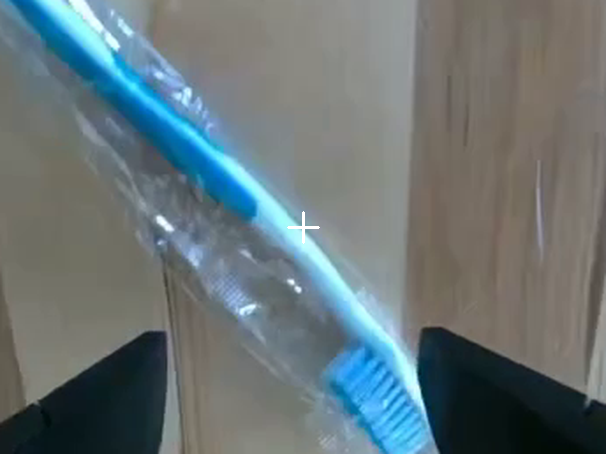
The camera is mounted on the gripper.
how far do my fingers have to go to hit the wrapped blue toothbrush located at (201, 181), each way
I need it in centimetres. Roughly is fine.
left: 2, up: 3 and forward: 1

